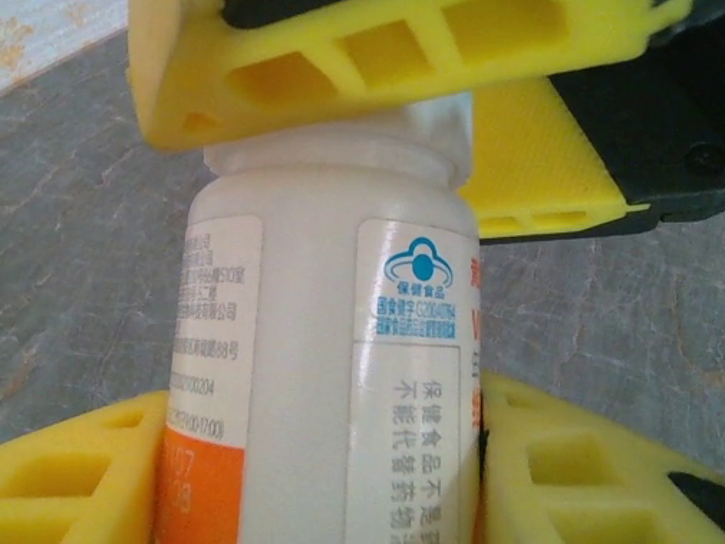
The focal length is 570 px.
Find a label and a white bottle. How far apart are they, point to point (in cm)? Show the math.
Label: pixel (415, 394), depth ≈ 6.4 cm
White bottle: pixel (326, 394), depth ≈ 6.2 cm
Difference in the image plane ≈ 1.0 cm
Depth difference = 6.4 - 6.2 = 0.2 cm
Straight-line distance = √(difference in the image plane² + depth difference²) = √(1.0² + 0.2²) = 1.0 cm
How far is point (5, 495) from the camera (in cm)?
6.1
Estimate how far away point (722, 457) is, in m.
0.27
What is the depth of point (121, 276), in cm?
35.2
